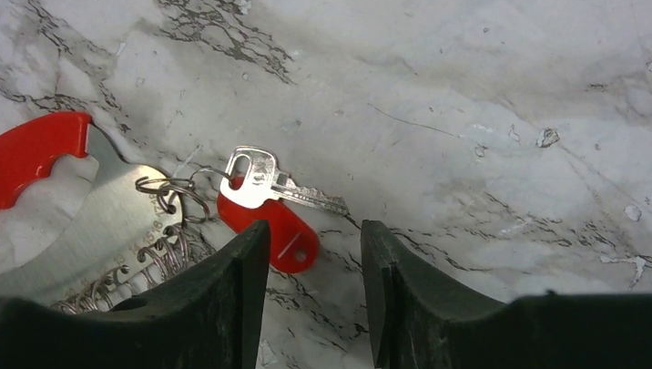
Comparing the spot at pixel [389, 270] and the spot at pixel [326, 52], the more distant object is the spot at pixel [326, 52].
Of the spot at pixel [567, 170] and the spot at pixel [413, 314], nearest the camera position is the spot at pixel [413, 314].
In camera coordinates, the spot at pixel [83, 248] has a depth of 18.4 cm.
The z-distance from the camera to the spot at pixel [349, 125] is 15.9 cm.
The spot at pixel [59, 47] appears at a camera distance of 17.8 cm.
The actual distance between the spot at pixel [567, 170] and the spot at pixel [83, 248] is close to 21.0 cm.
